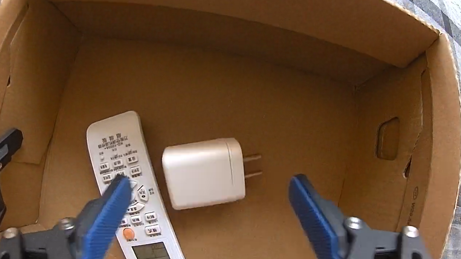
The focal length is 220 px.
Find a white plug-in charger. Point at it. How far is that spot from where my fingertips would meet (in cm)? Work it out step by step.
Where the fingertips would meet: at (213, 177), depth ~ 12.9 cm
White plug-in charger: at (204, 173), depth ~ 14.6 cm
Ahead = object depth - fingertip depth = 14.6 - 12.9 = 1.7 cm
Right of the fingertips ~ -0.6 cm
Down from the fingertips ~ 0.1 cm
Total distance = sqrt(ahead**2 + right**2 + down**2) = sqrt(1.7**2 + (-0.6)**2 + 0.1**2) = 1.8 cm
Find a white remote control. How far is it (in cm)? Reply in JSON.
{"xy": [117, 150], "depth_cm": 15.5}
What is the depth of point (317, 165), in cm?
16.8
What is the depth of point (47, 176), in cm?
17.7
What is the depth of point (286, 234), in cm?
15.9
